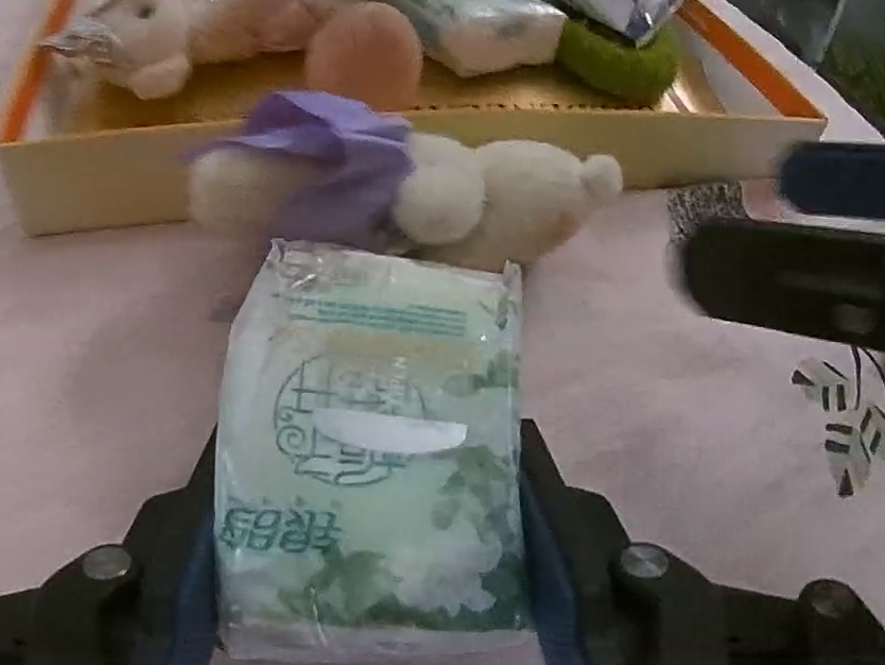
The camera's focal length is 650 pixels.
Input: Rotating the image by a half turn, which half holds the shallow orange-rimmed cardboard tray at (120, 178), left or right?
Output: Right.
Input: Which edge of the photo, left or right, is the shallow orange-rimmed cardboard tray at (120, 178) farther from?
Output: Right.
